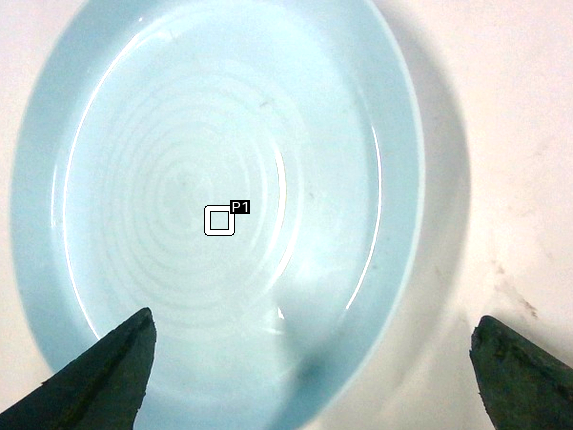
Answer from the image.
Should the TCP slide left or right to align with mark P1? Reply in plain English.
It's left for mark P1.
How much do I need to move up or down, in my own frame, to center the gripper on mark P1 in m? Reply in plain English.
Mark P1 is 0.003 m up.
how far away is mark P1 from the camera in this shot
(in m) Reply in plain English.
Somewhere near 0.146 m.
